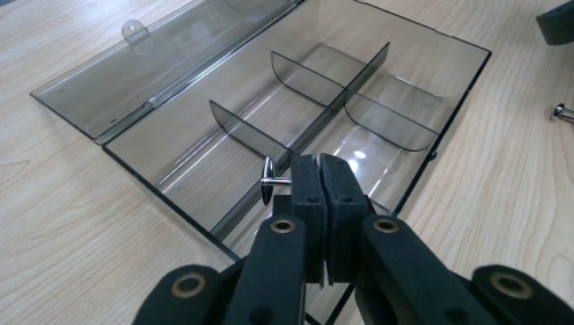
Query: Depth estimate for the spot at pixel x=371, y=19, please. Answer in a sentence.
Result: The depth of the spot at pixel x=371, y=19 is 8.0 in.
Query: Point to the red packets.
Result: I'd need a view that shows the red packets, and this one doesn't.
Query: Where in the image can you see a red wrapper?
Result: I can't answer that: there isn't a red wrapper in the photo.
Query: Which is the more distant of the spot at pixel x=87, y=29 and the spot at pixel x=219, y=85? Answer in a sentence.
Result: In this photo, of the spot at pixel x=87, y=29 and the spot at pixel x=219, y=85, the more distant one is the spot at pixel x=87, y=29.
